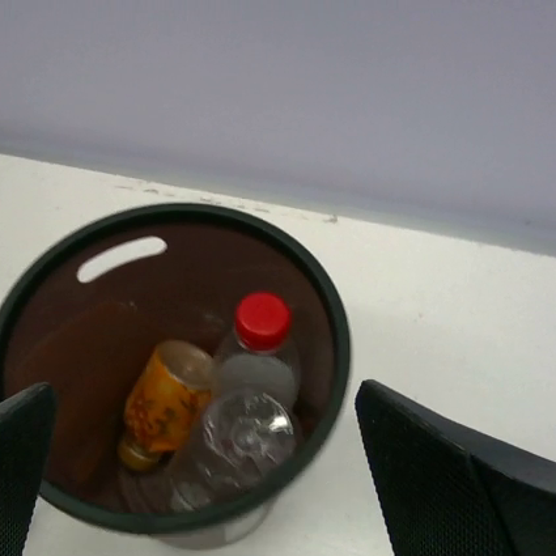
[request] To get the red-capped bottle at [260, 343] sliding toward the orange bottle at [162, 404], which side of it do I hit, right or left, camera view?
(A) right
(B) left
[reply] A
[request] If you trim the photo inward from its right edge, which gets cut off first, the red-capped bottle at [260, 343] or the orange bottle at [162, 404]?
(A) the orange bottle
(B) the red-capped bottle
[reply] B
